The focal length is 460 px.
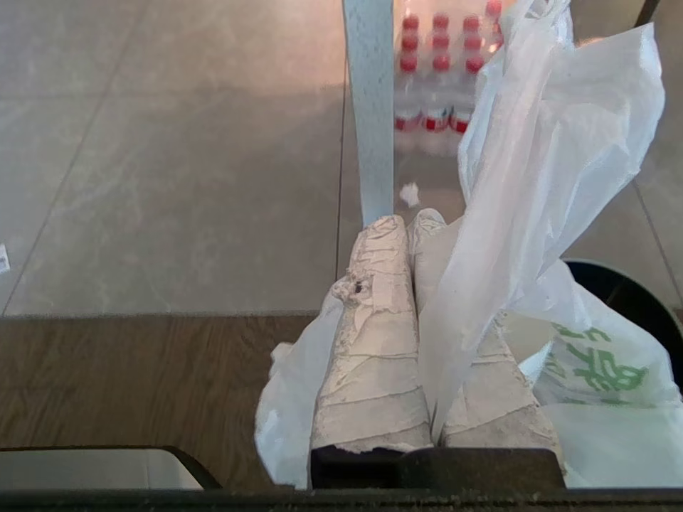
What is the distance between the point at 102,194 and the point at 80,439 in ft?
1.685

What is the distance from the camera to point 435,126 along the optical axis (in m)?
0.964

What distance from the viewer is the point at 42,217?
991 millimetres

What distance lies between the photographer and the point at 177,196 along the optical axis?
99.6 centimetres

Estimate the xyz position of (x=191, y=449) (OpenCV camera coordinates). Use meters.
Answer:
(-0.233, 0.301, 0.719)

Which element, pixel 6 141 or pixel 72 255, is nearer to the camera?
pixel 72 255

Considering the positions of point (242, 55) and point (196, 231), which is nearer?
point (196, 231)

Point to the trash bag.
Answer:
(550, 163)

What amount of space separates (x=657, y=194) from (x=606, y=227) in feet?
0.517

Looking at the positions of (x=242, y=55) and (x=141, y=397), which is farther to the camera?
(x=242, y=55)

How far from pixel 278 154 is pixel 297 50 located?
0.386m

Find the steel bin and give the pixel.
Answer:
[629,312]

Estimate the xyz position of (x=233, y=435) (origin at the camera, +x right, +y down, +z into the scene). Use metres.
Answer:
(-0.169, 0.282, 0.724)

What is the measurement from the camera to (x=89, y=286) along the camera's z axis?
89.0 cm

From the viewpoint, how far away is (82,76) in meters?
1.250

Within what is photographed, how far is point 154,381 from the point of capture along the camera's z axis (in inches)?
30.77

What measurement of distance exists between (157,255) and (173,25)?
808 mm

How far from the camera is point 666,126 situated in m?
1.017

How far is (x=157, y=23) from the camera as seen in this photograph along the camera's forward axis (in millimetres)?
1361
